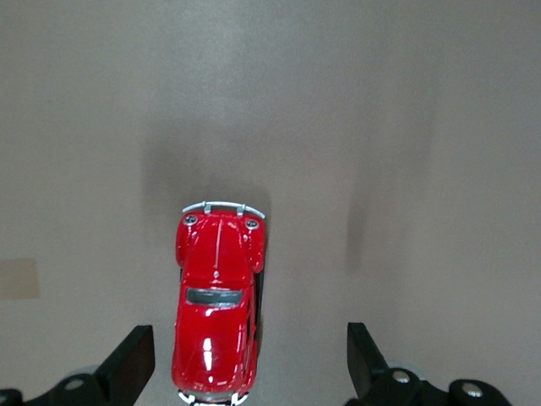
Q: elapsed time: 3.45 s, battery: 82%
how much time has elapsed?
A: 3.45 s
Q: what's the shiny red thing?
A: a toy car
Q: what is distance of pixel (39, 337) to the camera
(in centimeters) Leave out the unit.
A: 18.6
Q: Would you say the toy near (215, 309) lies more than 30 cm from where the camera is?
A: No
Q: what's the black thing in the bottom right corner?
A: a gripper finger
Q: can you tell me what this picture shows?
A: a red toy car seen from above on a plain greyish surface, between the two black fingers of a gripper.
